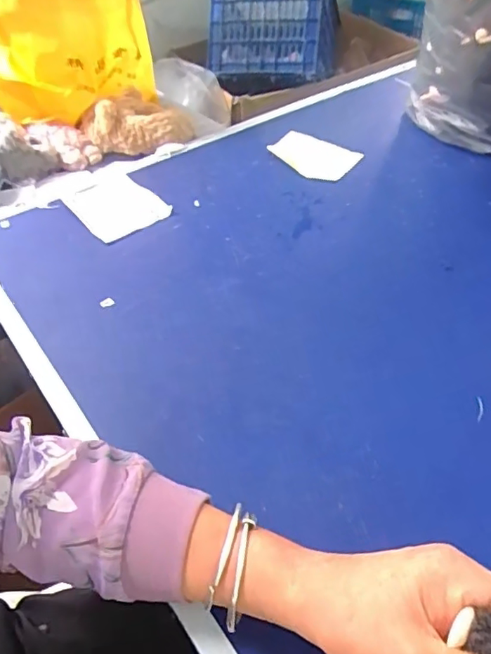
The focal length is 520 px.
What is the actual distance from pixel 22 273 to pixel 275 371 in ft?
1.042

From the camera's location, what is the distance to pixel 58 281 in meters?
0.577

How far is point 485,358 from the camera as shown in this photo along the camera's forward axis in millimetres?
489

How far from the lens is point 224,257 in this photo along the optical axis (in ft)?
1.940

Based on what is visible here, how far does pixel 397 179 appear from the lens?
0.703 metres

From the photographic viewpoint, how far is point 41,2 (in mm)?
626

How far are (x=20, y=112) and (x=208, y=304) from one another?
0.494 meters

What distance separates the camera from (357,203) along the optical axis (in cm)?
66.0

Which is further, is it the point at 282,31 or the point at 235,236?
the point at 282,31

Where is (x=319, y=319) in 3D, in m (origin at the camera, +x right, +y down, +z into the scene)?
(0.072, -0.007, 0.515)

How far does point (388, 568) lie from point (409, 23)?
2093 mm

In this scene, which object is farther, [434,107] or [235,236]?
[434,107]

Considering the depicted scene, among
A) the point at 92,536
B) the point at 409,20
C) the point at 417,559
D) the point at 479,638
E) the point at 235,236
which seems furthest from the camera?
the point at 409,20

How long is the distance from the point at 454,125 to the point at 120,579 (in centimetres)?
71.4

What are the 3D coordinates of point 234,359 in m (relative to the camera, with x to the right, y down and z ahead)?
(-0.011, 0.031, 0.492)

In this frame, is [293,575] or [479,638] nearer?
[479,638]

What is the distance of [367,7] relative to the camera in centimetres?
194.3

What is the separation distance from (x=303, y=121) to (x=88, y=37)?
326mm

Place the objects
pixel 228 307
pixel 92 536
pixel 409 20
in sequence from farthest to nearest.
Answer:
pixel 409 20 > pixel 228 307 > pixel 92 536

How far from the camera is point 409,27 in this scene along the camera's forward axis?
1.924 meters

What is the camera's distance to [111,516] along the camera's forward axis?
1.032 ft

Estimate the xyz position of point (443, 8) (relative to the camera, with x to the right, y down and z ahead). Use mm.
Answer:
(257, -413, 704)

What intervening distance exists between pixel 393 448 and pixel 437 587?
173mm
